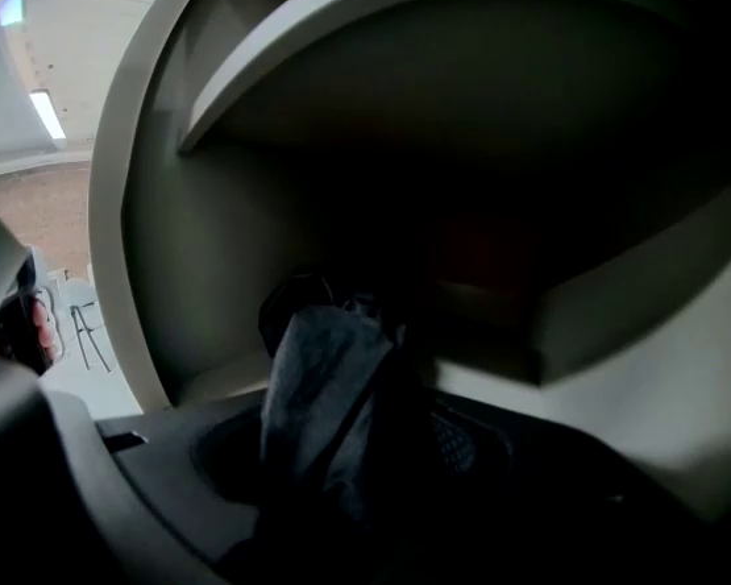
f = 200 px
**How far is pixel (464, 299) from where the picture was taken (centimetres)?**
34.8 cm

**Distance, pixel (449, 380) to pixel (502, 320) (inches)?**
7.8 in

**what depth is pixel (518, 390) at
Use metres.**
0.171 m

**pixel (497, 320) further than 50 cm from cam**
no

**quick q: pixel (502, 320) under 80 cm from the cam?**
yes

